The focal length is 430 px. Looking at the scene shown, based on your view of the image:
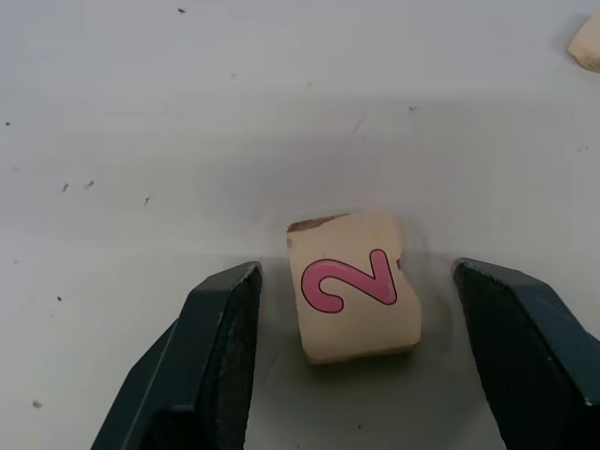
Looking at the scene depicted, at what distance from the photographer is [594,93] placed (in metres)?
0.130

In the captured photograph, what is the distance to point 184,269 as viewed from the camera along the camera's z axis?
108 mm

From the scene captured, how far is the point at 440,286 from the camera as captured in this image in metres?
0.101

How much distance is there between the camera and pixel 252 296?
0.088 m

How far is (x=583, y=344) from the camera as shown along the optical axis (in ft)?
0.197

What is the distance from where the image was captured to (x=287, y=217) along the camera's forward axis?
11.3 cm

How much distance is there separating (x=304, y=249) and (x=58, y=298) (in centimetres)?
6.2

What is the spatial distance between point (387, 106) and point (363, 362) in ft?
0.255

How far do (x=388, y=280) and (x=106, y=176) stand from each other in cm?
8.4

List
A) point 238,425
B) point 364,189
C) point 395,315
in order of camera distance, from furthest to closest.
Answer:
point 364,189
point 395,315
point 238,425

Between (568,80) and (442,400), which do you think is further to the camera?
(568,80)

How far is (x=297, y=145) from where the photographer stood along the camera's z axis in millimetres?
126

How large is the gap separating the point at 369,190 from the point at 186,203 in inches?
1.96

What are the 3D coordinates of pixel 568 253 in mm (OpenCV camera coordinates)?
(68, 7, 104)

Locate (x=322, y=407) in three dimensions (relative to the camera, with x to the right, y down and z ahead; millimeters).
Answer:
(5, 38, 89)

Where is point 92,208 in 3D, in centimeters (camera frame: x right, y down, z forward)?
(-5.7, -0.5, 12.0)

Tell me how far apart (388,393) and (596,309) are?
0.053m

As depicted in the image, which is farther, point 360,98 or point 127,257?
point 360,98

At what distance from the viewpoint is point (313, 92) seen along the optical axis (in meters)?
0.136

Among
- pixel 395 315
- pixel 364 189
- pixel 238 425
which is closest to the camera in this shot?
pixel 238 425

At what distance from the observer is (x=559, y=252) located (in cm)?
10.4

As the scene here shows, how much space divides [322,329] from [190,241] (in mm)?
42

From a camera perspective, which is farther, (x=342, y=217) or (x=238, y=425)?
(x=342, y=217)
